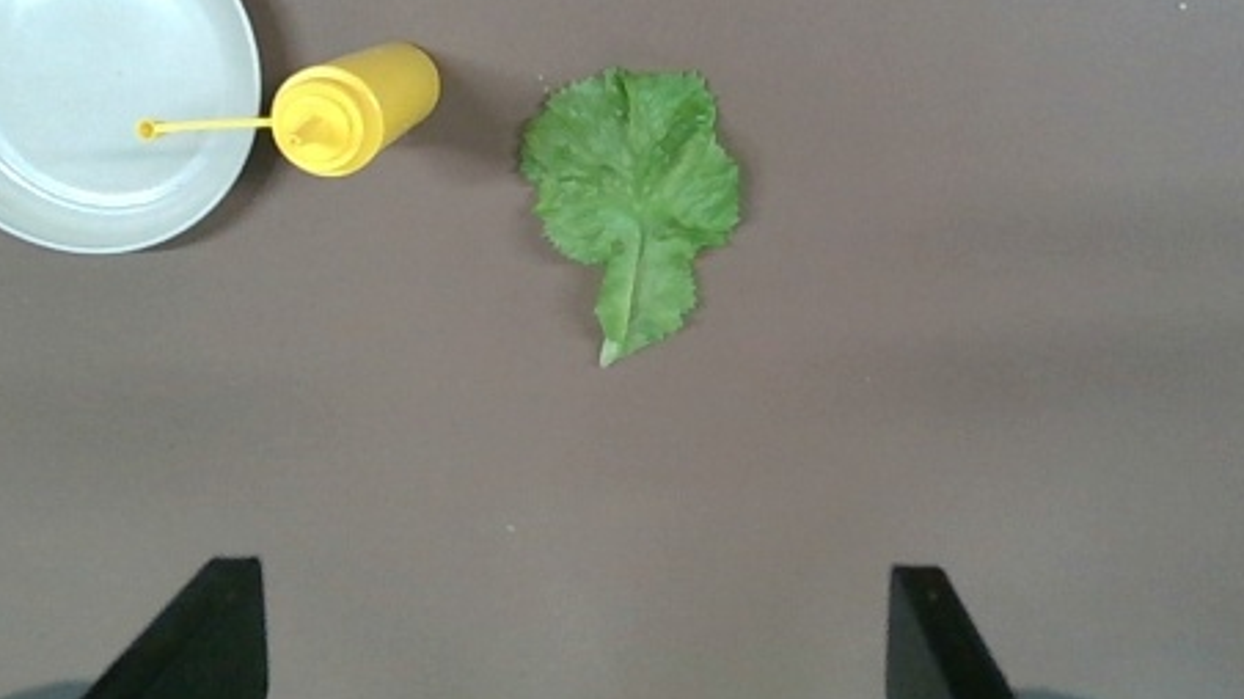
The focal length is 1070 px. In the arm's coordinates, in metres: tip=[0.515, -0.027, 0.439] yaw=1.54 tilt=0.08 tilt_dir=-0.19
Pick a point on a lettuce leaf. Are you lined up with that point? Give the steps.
Lettuce leaf: pixel (637, 185)
Spot straight below the gripper: (637, 164)
Error right in the image ≈ 0.000 m
Error up in the image ≈ -0.012 m
Image right, in the arm's axes = (cos(yaw), sin(yaw)) = (cos(1.54), sin(1.54)) = (0.031, 1.000)
Image up, in the arm's axes = (-sin(yaw), cos(yaw)) = (-1.000, 0.031)
Move = error right × image right + error up × image up = 0.000 × (0.031, 1.000) + (-0.012) × (-1.000, 0.031) = (0.012, 0.000) m
Target = tip + move = (0.515, -0.027) + (0.012, 0.000) = (0.527, -0.027) m
Distance to move = √(0.012² + 0.000²) = 0.012 m
Lined up (within 0.02 m)? 0.012 < 0.02, so yes
